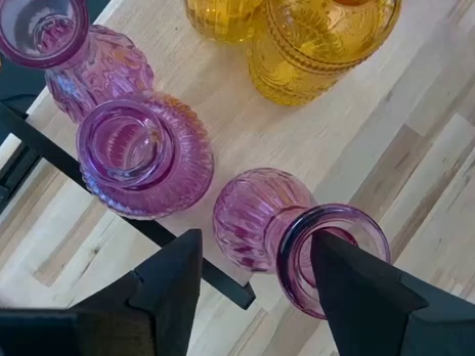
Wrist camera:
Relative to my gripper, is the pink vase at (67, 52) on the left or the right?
To bring the tool in line with the pink vase at (67, 52), nudge it left.
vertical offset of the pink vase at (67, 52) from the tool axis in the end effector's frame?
The up/down offset of the pink vase at (67, 52) from the tool axis, in the end effector's frame, is 0.061 m up.
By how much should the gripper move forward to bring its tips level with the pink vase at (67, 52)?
Ignoring sideways offset, the pink vase at (67, 52) is ahead of the fingertips along the gripper's axis by 0.044 m.
